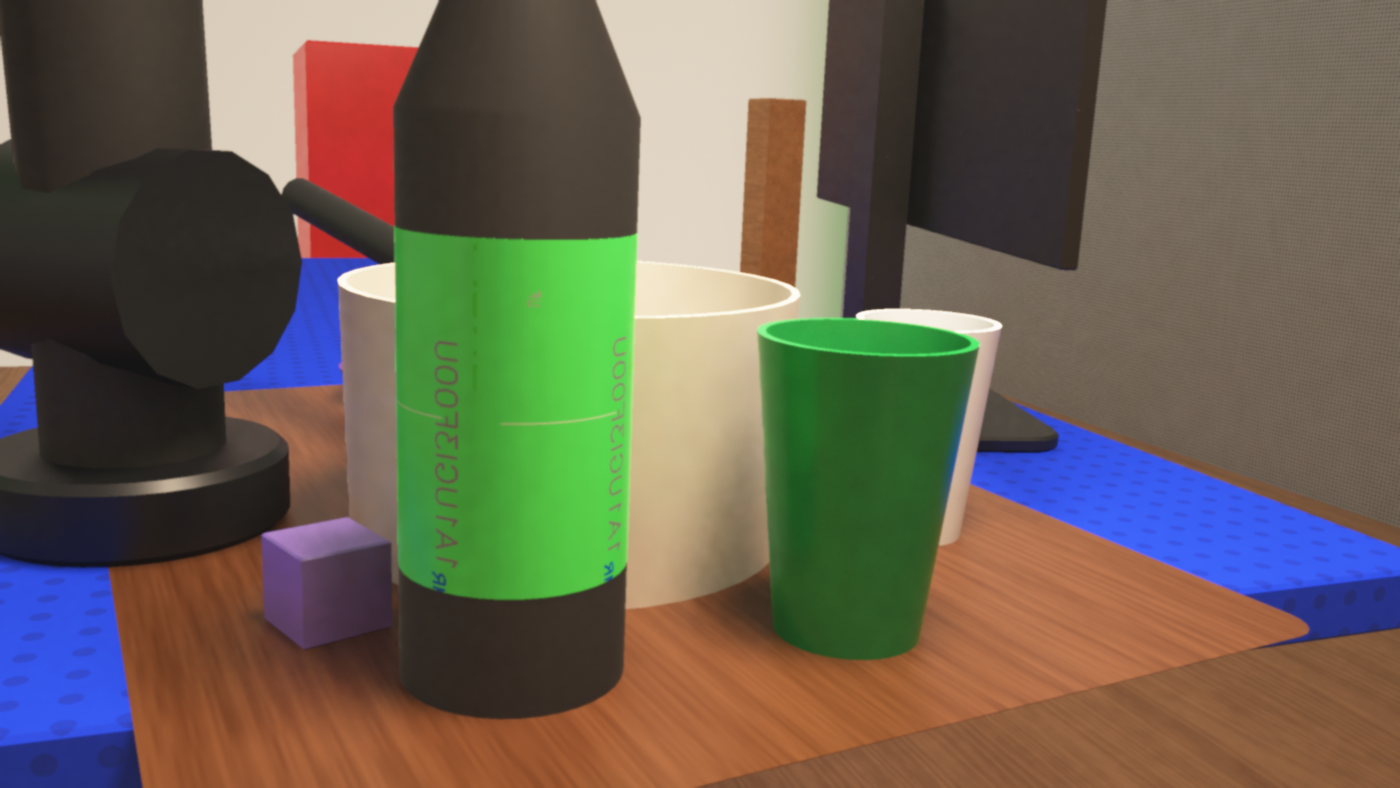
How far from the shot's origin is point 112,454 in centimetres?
49.9

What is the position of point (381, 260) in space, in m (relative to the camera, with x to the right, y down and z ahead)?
(-0.167, -0.070, 0.630)

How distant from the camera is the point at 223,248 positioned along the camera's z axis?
49.9cm

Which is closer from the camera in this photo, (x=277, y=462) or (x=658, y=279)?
(x=277, y=462)

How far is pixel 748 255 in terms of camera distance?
12.772ft

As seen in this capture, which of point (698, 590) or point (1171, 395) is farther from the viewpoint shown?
point (1171, 395)

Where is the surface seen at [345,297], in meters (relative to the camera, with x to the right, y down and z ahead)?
(-0.143, -0.039, 0.483)

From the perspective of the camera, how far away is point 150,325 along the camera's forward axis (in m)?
0.47

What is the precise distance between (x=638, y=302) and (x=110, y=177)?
256 mm

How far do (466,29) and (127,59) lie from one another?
0.20m

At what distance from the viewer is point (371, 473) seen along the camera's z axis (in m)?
0.48

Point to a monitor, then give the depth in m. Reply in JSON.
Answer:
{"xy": [960, 143], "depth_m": 0.674}

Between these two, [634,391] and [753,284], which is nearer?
[634,391]

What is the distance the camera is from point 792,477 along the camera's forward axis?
1.380 feet

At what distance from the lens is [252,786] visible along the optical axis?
0.33m

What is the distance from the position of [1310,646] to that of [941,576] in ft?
7.57

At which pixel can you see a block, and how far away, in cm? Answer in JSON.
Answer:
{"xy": [327, 581], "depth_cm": 41.9}

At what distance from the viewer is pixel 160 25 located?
1.562 ft

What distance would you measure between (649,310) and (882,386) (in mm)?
247
